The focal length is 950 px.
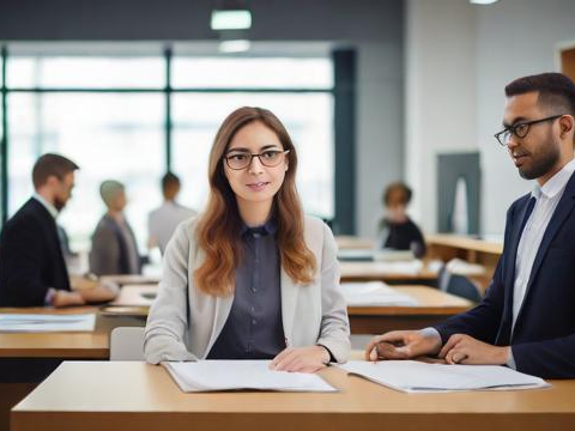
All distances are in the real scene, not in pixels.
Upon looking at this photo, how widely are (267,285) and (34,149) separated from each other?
9.00 m

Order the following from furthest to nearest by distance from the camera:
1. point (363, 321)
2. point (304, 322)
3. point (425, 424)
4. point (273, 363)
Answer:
point (363, 321)
point (304, 322)
point (273, 363)
point (425, 424)

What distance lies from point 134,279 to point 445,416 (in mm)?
4279

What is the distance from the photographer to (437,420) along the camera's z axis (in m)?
1.93

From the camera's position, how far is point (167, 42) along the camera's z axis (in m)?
11.2

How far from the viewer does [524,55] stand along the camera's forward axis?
8.78 meters

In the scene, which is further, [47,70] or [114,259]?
[47,70]

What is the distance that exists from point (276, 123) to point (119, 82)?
28.5 ft

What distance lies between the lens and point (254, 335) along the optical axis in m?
2.86

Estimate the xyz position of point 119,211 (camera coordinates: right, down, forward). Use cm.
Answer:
(-125, -3, 704)

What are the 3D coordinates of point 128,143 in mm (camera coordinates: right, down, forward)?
(-1907, -871, 11379)

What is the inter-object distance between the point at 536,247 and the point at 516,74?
6.75 meters

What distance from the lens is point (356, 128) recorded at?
458 inches

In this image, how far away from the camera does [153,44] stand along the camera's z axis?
1128 cm

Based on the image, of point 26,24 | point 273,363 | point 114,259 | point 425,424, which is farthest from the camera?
point 26,24

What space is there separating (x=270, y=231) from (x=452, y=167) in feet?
22.0

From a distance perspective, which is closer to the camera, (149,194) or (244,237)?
(244,237)

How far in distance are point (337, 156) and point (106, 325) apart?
27.2ft

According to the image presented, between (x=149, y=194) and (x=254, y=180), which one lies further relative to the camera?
(x=149, y=194)

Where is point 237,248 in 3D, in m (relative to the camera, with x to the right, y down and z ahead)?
(-0.15, 0.10, 2.87)

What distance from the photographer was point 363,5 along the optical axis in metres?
11.5

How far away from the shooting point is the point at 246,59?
1144 centimetres

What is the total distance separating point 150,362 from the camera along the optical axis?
2563 mm
